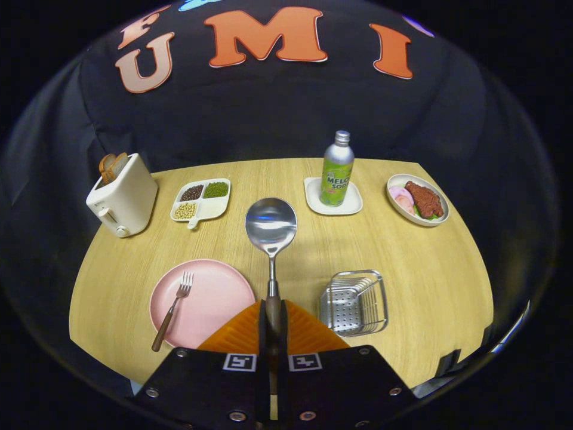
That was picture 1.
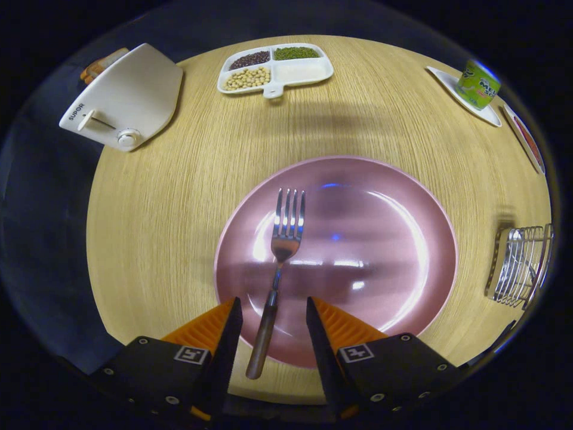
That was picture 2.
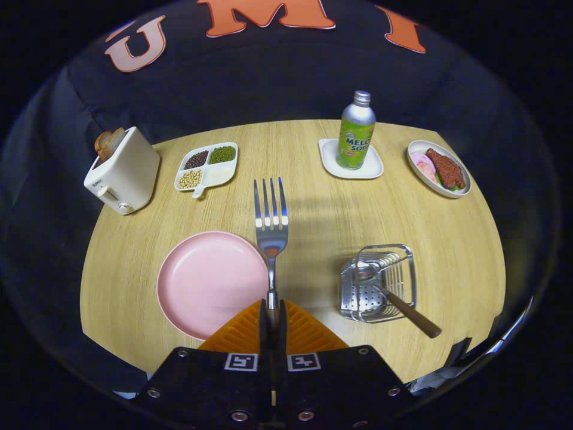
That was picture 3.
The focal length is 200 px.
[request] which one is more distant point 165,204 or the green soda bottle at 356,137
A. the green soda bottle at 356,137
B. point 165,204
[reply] B
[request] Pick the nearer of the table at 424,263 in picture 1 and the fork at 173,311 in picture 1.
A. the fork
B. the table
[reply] A
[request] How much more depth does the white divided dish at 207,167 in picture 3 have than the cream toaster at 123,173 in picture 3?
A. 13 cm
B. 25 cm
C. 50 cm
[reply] A
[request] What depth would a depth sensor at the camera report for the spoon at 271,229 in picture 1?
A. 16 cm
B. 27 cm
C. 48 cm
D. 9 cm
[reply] A
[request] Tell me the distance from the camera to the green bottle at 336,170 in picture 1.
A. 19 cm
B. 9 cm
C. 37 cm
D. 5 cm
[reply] C
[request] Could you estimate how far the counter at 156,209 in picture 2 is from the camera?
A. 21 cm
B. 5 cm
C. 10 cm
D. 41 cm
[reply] A
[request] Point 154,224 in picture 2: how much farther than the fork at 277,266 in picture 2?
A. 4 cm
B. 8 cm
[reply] A
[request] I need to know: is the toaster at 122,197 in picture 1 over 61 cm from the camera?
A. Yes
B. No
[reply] B
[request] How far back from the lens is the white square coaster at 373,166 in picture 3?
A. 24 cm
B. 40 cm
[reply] B
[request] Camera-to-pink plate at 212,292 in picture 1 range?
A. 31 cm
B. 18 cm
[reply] A
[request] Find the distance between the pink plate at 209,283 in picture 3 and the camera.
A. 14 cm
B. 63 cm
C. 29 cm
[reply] C
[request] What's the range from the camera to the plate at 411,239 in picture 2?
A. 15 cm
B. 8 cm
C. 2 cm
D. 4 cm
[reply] A
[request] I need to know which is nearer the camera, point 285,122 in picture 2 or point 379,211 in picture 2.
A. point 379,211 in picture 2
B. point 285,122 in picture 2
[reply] A
